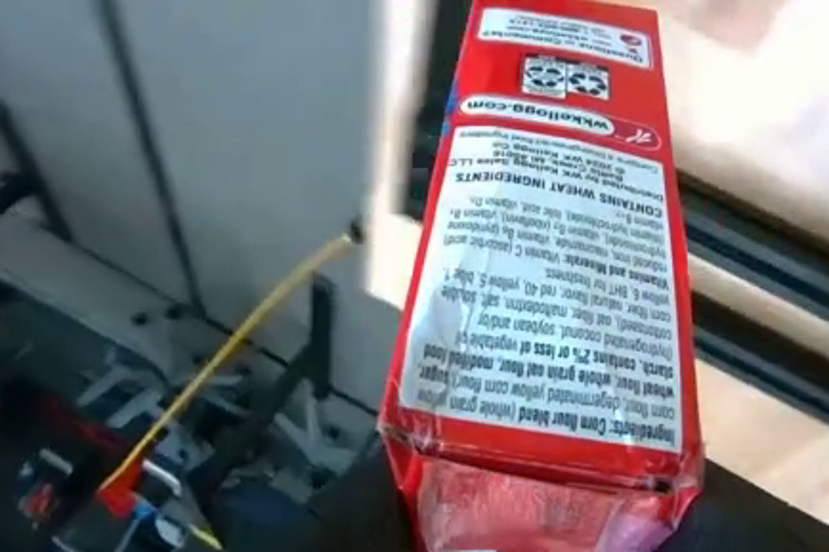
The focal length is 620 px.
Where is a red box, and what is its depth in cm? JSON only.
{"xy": [539, 413], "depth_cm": 7.7}
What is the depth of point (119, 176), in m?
2.164
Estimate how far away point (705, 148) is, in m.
0.236
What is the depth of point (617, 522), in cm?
8.3
